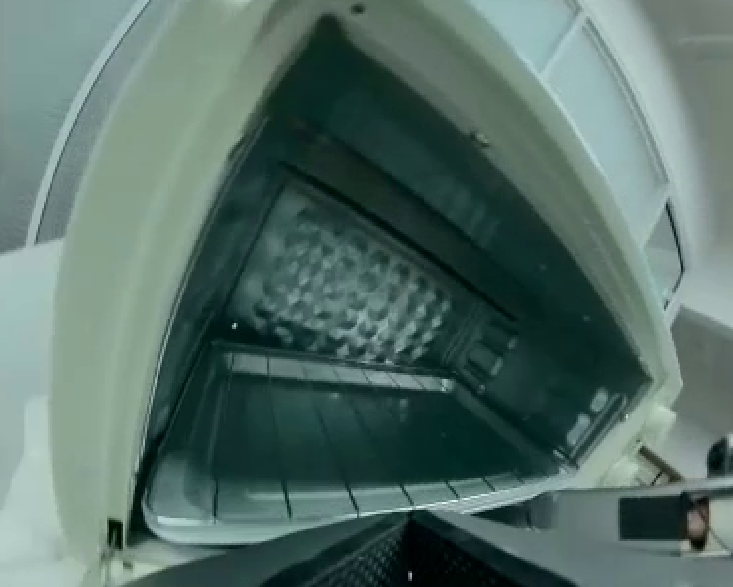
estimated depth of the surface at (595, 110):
98.7 centimetres
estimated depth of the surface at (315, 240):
31.4 centimetres
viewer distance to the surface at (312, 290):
32.6 centimetres
